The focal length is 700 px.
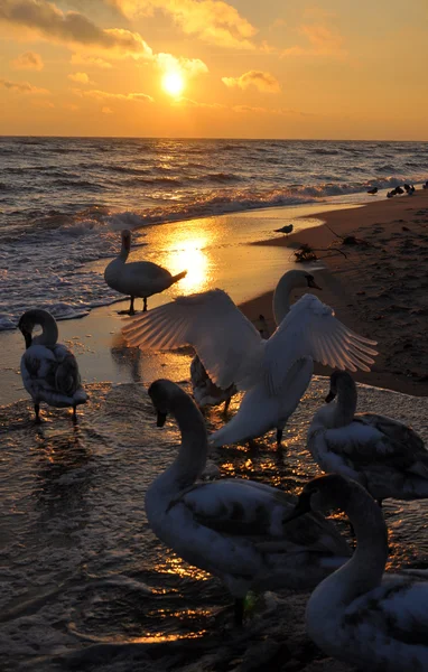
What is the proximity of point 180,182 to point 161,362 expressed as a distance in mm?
29996

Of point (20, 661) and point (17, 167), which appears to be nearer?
point (20, 661)

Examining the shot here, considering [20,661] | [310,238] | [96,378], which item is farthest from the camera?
[310,238]

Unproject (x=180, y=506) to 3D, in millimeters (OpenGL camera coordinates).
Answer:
(-199, -1028, -4195)

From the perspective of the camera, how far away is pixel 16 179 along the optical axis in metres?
37.0

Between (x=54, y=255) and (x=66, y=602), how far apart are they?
13.6m

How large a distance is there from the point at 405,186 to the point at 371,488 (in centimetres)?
2893

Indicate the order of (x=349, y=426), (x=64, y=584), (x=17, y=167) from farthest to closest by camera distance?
(x=17, y=167) > (x=349, y=426) > (x=64, y=584)

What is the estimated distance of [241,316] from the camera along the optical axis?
20.0 ft

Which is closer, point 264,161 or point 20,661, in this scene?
point 20,661

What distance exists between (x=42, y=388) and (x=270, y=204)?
2379 centimetres

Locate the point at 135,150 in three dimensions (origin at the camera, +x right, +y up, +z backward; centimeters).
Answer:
(-768, 1802, -6775)

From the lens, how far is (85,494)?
5.58 meters

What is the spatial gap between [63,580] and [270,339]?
2733mm

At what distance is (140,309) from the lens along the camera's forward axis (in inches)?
478

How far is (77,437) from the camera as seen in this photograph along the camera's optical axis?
672cm

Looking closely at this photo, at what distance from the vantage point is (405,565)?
451 centimetres

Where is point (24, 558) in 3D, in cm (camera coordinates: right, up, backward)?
(-127, -149, -467)

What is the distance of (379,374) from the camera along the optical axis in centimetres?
809

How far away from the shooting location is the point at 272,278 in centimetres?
1351

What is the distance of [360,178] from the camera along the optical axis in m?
44.3

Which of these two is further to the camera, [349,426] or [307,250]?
[307,250]

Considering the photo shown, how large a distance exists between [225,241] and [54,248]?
4.55 meters
